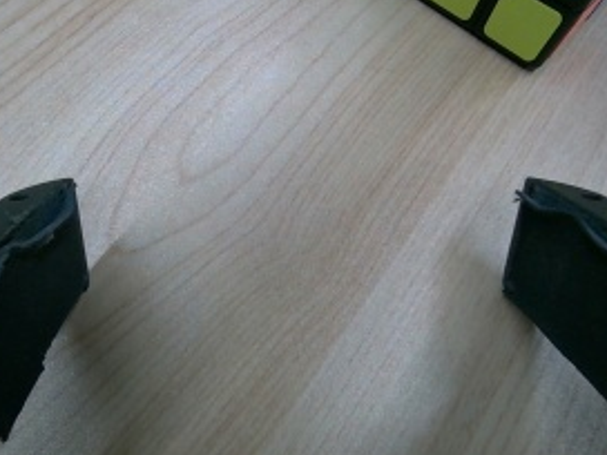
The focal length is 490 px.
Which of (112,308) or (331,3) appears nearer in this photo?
(112,308)

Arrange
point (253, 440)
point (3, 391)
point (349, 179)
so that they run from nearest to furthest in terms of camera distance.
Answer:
point (3, 391) → point (253, 440) → point (349, 179)

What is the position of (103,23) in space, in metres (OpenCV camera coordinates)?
(-0.052, -0.054, 0.121)

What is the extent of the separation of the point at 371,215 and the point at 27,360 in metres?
0.070

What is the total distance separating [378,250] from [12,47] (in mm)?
104

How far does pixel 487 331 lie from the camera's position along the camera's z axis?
0.096 meters

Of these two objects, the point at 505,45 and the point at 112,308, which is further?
the point at 505,45

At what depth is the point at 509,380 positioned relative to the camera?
93 millimetres

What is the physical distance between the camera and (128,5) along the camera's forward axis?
0.407 ft

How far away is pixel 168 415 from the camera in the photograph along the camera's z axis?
3.41 inches

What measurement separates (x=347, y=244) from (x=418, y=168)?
0.025 metres

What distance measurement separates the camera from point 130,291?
0.095 m

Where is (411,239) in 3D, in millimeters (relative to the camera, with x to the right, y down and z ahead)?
(22, 3, 104)

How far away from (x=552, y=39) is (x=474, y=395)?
8.2cm

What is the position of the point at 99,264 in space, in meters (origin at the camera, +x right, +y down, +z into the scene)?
(-0.042, 0.008, 0.097)

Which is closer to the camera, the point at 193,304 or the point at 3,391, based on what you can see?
the point at 3,391

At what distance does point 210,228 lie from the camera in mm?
102

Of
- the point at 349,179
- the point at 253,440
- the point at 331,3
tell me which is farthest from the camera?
the point at 331,3

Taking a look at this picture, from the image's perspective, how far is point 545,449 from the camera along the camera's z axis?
0.290 ft

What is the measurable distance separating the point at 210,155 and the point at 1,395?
64 millimetres

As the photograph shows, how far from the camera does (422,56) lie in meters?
0.124

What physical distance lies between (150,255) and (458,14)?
97 millimetres

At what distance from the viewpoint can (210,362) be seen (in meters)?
0.091
